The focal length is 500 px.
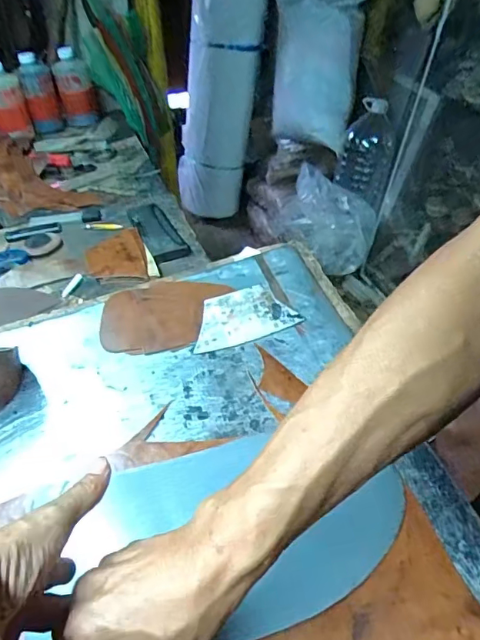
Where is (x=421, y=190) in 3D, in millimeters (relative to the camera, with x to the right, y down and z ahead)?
(651, -463, 1773)

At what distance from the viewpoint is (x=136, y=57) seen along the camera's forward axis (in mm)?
1140

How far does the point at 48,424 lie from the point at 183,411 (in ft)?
0.432

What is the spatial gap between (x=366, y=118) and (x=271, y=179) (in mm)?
465

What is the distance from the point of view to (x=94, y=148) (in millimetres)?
1031

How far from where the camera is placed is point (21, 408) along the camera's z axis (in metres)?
0.495

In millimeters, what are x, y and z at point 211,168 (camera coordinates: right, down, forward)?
(-125, -672, 2203)

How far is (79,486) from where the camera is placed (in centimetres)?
30.7

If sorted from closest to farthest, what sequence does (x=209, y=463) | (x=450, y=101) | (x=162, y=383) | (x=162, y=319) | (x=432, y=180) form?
(x=209, y=463), (x=162, y=383), (x=162, y=319), (x=450, y=101), (x=432, y=180)

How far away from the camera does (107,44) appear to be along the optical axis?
1018 mm

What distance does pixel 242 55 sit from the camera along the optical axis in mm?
2033

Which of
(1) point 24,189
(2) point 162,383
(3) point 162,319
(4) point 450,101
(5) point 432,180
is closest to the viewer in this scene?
(2) point 162,383

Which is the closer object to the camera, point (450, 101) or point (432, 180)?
point (450, 101)

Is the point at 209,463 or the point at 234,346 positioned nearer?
the point at 209,463

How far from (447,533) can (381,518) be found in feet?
0.164

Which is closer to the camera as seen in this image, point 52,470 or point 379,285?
point 52,470

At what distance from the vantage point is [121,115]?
1.114m

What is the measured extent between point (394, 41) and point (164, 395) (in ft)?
5.817

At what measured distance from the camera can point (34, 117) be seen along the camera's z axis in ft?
3.431

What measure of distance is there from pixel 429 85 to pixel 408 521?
1567 mm

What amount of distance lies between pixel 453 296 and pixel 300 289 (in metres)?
0.305

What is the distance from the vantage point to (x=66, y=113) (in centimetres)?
108.1

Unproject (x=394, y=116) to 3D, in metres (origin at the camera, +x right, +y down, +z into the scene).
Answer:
(0.538, -0.709, 1.730)
